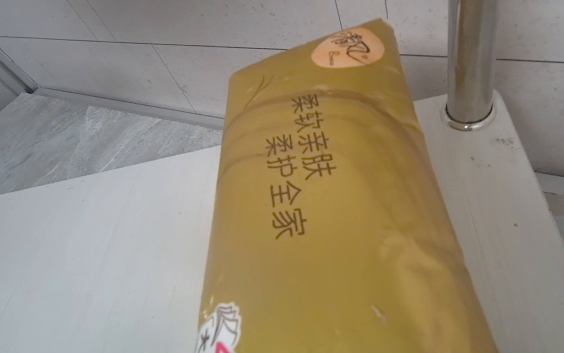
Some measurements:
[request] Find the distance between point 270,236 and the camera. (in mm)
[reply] 102mm
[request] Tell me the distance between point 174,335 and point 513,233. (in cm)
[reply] 17.8cm
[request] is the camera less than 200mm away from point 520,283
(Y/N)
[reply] Y
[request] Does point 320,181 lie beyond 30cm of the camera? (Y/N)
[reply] N
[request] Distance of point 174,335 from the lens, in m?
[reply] 0.195m
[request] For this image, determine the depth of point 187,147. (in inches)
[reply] 16.0in
